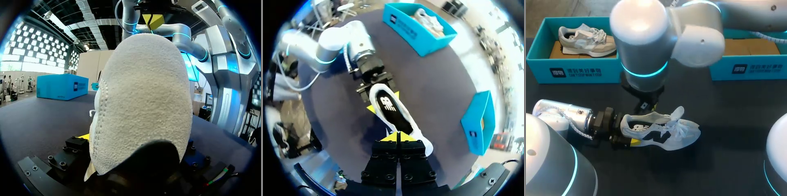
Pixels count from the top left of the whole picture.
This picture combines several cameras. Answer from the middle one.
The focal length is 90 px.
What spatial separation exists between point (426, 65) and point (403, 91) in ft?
0.605

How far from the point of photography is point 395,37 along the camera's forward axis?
0.366 metres

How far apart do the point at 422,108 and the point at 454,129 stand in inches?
9.60

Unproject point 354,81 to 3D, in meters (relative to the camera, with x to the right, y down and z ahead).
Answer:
(-0.176, -0.075, 0.303)

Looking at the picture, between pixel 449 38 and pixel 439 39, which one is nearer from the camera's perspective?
pixel 439 39

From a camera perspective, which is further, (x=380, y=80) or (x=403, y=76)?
(x=403, y=76)

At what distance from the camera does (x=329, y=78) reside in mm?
276

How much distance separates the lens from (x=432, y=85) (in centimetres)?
37.3

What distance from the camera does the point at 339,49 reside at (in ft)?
0.628

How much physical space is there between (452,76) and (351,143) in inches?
23.73

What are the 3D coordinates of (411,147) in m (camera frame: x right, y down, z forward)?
(0.012, 0.048, 0.077)

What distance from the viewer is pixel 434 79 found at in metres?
0.381

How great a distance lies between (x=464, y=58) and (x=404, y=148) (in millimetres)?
821

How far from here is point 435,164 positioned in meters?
0.334

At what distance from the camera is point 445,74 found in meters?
0.402

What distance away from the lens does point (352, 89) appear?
298mm

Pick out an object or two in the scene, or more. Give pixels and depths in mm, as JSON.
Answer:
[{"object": "insole", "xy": [388, 103], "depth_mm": 278}]
